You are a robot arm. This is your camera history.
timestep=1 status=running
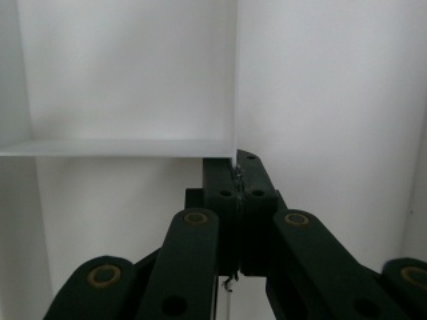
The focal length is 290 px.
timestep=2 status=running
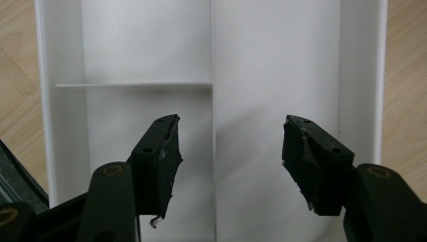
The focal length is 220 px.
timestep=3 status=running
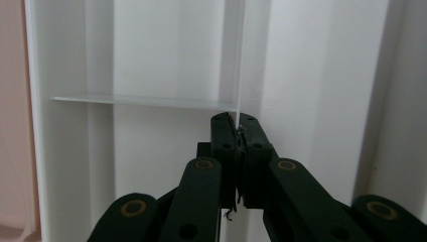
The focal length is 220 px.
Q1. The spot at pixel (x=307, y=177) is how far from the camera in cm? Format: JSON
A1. {"result_cm": 6.7}

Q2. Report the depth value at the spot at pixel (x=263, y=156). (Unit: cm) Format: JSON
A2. {"result_cm": 7.7}

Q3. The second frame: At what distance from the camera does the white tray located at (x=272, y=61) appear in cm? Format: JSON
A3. {"result_cm": 13.4}

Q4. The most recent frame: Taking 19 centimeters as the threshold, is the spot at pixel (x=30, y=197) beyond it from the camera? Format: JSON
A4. {"result": false}

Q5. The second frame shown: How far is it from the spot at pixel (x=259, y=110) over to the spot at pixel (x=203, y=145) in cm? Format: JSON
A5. {"result_cm": 4.2}

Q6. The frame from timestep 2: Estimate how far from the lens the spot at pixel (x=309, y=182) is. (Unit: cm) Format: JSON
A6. {"result_cm": 7.8}

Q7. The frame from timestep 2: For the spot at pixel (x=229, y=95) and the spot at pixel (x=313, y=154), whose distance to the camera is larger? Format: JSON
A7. {"result": "spot at pixel (x=229, y=95)"}

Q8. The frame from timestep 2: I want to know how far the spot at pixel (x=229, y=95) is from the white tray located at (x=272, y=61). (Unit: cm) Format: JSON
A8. {"result_cm": 3.4}

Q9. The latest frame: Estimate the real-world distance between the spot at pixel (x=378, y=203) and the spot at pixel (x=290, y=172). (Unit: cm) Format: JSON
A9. {"result_cm": 2.3}

